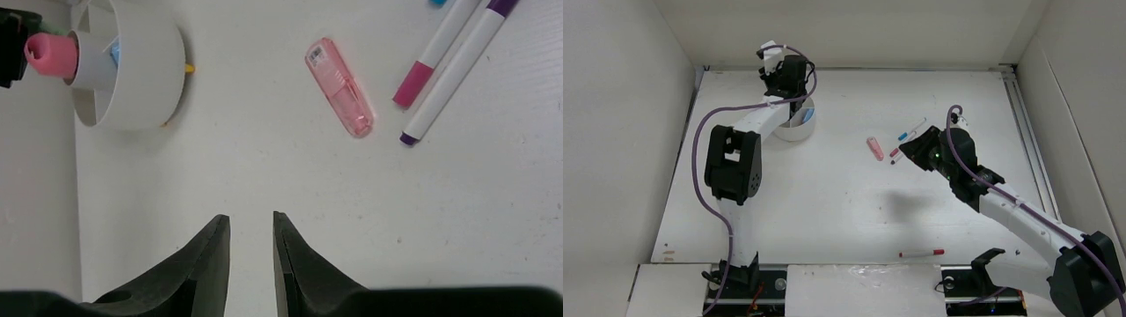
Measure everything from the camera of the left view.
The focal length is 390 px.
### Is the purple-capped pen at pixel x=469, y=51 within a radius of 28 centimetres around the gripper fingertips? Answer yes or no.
yes

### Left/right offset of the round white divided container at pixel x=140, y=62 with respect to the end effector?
left by 12.5 centimetres

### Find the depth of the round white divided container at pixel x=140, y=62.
approx. 41.1 centimetres

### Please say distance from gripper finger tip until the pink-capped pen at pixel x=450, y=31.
approx. 18.6 centimetres

